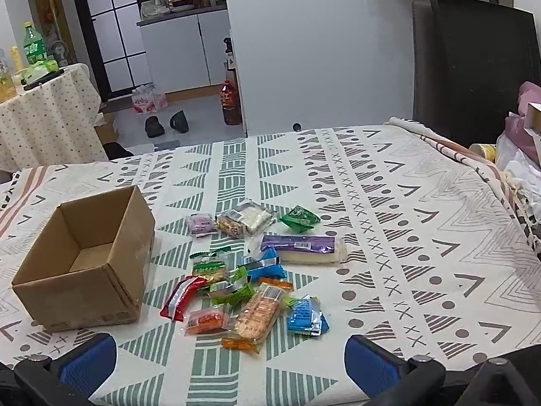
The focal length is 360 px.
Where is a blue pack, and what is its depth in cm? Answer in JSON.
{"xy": [306, 316], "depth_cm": 37.4}
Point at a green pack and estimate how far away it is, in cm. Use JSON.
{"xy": [299, 218], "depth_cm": 52.1}
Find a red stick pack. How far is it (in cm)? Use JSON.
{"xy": [180, 298], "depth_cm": 43.3}
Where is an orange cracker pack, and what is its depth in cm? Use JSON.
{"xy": [256, 316], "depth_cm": 38.6}
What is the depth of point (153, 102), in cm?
256.9
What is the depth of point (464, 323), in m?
0.333
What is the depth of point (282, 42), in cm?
144.6
